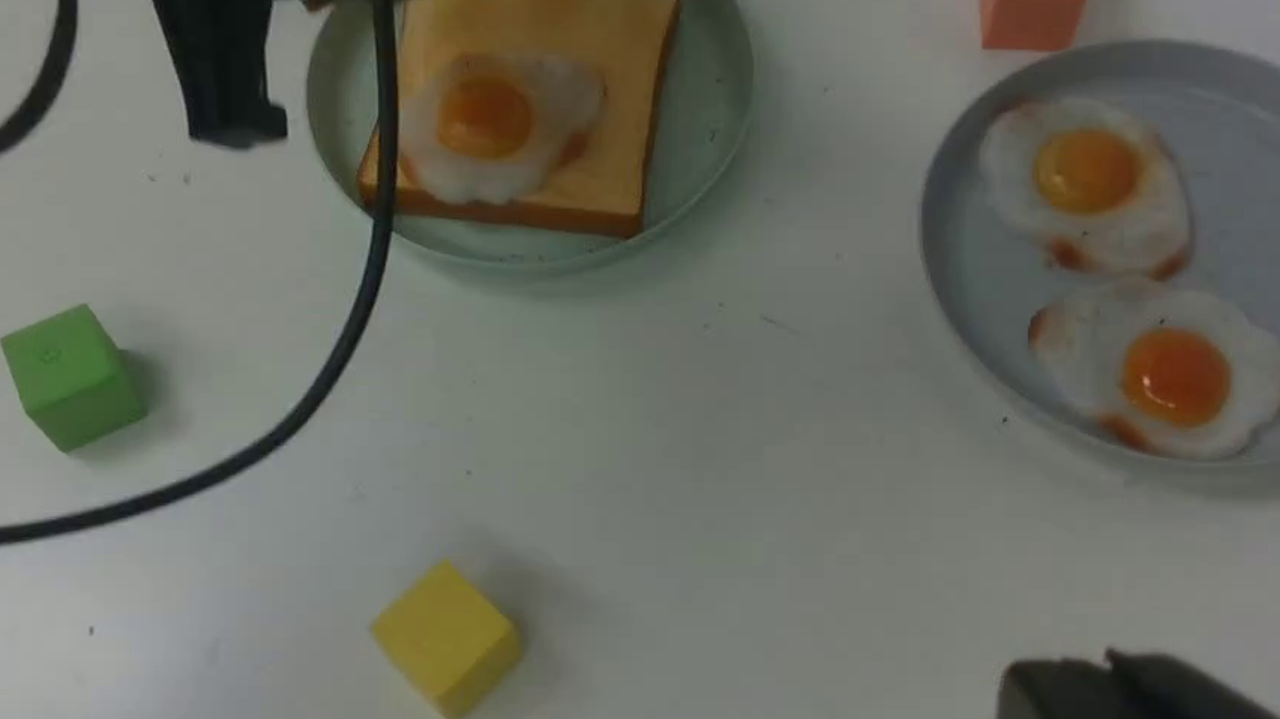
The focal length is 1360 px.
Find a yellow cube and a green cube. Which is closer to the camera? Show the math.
Yellow cube: pixel (446, 637), depth ≈ 44.5 cm
Green cube: pixel (66, 362), depth ≈ 49.6 cm
Compare the depths: 44.5 < 49.6
Closer to the camera: yellow cube
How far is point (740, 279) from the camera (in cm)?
53.6
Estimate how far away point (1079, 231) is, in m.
0.526
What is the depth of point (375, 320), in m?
0.537
